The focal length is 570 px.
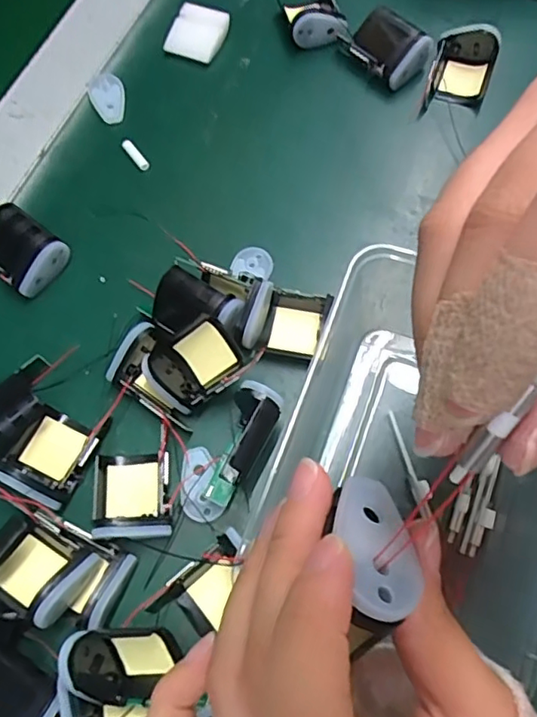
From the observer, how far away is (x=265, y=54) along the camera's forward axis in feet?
1.231

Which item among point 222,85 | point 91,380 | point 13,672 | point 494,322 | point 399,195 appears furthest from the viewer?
point 222,85

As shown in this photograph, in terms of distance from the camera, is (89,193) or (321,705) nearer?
(321,705)

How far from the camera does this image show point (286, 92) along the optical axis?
367 millimetres

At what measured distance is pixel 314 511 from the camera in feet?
0.449

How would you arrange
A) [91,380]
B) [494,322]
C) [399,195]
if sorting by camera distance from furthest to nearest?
[399,195]
[91,380]
[494,322]

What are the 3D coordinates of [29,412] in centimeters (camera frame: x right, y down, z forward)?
(-11.5, 2.6, 27.7)

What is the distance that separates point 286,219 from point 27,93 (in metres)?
0.192

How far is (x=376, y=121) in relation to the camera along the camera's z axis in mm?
357

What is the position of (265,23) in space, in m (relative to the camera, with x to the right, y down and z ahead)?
(-0.002, -0.224, 0.383)

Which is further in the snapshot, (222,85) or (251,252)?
(222,85)

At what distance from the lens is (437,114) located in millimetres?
353

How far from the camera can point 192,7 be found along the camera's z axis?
14.78 inches

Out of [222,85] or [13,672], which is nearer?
[13,672]

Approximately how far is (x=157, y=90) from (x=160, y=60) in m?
0.024

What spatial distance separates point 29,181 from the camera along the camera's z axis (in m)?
0.347

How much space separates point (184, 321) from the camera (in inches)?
11.76

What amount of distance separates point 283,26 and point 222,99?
70mm

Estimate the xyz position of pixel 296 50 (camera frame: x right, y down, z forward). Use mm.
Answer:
(19, -203, 377)

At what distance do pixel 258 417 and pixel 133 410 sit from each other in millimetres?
78

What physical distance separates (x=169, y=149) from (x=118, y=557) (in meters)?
0.239

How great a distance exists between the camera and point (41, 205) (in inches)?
13.43

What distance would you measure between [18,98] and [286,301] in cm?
22.9
